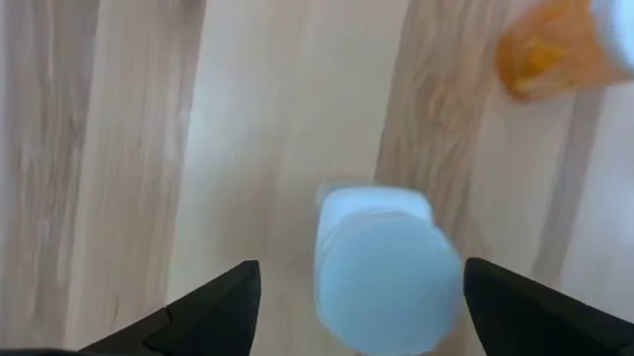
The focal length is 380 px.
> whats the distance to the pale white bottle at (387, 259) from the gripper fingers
1.4 cm
